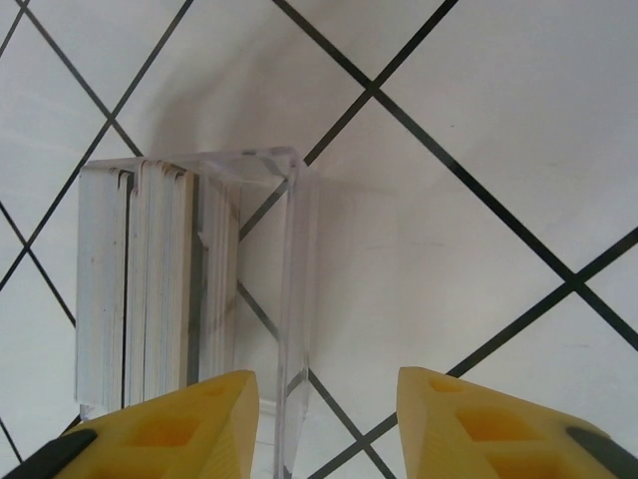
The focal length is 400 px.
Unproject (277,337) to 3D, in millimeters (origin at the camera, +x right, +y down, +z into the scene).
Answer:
(-18, 41, 172)

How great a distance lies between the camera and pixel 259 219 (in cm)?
17.4

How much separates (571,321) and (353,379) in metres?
0.082

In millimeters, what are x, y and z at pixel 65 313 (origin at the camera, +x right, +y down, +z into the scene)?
(-146, 40, 224)

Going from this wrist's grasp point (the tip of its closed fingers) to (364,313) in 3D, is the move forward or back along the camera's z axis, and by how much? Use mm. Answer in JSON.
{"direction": "forward", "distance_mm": 64}

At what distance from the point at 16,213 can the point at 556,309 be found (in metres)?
0.288

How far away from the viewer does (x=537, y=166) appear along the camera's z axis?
0.132 metres

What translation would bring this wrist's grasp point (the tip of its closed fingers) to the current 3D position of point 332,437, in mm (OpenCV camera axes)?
(4, 47, 71)

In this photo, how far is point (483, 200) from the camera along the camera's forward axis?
0.139 metres

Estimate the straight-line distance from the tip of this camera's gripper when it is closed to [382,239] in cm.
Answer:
7.4

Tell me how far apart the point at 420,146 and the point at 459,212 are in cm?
2.8

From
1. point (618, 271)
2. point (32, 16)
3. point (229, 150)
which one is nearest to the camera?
point (618, 271)

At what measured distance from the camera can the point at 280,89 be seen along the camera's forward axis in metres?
0.168

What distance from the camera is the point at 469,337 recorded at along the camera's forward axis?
14.2 cm

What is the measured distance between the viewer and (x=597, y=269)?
0.127m

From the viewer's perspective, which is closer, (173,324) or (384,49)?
(173,324)

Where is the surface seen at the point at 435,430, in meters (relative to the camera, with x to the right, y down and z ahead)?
(0.019, 0.031, 0.065)

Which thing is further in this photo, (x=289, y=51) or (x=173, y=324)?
(x=289, y=51)

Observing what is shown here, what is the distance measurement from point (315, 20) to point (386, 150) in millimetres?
63

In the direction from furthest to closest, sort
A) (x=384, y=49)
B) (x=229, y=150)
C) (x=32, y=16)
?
(x=32, y=16)
(x=229, y=150)
(x=384, y=49)

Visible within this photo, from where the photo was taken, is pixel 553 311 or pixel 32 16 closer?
pixel 553 311

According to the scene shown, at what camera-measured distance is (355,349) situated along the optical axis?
0.159 m

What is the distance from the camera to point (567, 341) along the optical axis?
0.428ft

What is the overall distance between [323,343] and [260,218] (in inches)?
2.37

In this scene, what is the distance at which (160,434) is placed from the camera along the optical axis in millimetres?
72

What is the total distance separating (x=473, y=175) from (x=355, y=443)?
0.115 metres

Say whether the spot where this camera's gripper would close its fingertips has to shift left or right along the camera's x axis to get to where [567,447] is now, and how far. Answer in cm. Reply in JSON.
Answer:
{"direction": "right", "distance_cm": 3.5}
